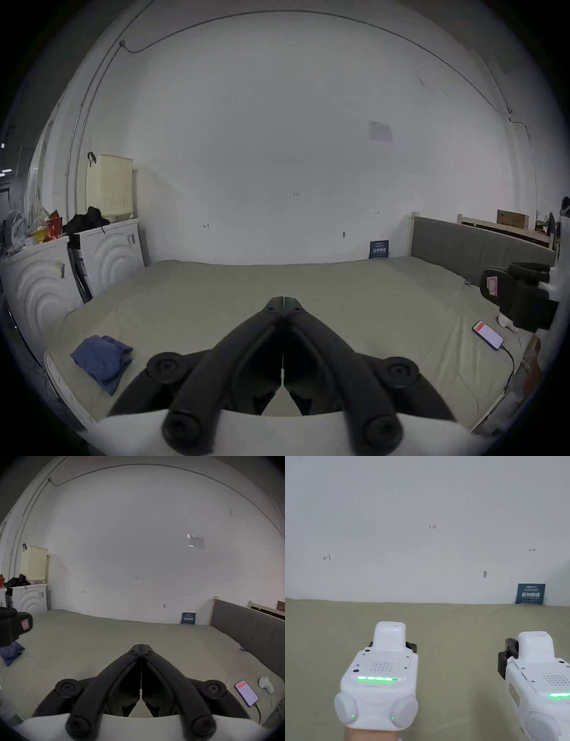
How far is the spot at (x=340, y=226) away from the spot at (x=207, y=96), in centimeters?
approximately 143.8 cm
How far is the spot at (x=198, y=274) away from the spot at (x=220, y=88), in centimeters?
approximately 137.3 cm
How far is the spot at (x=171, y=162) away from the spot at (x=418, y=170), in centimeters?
approximately 199.5 cm
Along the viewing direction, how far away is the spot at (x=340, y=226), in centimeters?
approximately 113.6 cm
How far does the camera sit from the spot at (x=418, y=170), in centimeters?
approximately 107.6 cm
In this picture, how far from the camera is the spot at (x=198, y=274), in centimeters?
approximately 91.4 cm
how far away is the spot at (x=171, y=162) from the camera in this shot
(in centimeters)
approximately 103.2 cm
